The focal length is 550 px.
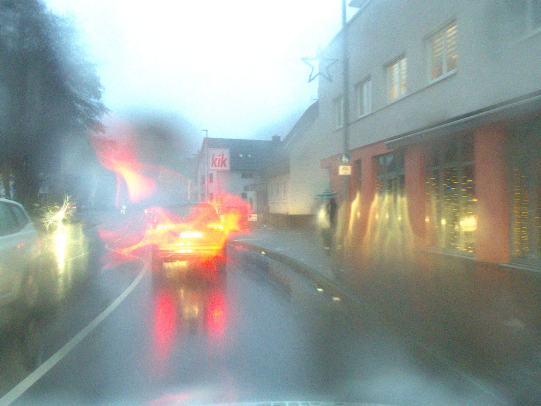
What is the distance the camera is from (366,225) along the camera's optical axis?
65.8 feet

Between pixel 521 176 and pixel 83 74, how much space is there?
35404mm

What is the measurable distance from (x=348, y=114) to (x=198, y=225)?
10964 millimetres

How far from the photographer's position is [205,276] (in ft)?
41.1

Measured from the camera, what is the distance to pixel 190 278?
1235 cm

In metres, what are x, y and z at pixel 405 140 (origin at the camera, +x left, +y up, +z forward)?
(-3.94, 1.74, 15.92)

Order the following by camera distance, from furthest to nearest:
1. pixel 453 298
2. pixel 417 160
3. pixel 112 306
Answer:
pixel 417 160, pixel 112 306, pixel 453 298

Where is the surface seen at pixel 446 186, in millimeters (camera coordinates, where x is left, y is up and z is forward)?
(-4676, 411, 14481)

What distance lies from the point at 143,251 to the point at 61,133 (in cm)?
2675

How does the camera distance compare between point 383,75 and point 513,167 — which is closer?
point 513,167

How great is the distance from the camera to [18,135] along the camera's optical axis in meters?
32.2

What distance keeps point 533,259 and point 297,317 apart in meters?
24.7

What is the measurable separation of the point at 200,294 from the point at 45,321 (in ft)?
18.1

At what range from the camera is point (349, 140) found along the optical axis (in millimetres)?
21508

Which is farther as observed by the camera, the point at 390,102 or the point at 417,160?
the point at 390,102

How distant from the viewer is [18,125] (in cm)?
3186

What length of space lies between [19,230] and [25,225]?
1.43ft

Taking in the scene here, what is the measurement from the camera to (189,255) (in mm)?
12397

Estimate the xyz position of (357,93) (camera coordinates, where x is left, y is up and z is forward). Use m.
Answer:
(-3.36, 4.02, 21.02)

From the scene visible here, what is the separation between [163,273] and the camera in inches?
484

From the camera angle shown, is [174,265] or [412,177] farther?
[412,177]

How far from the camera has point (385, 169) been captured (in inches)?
726

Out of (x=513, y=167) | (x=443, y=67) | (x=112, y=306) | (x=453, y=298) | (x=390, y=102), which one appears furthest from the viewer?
(x=390, y=102)
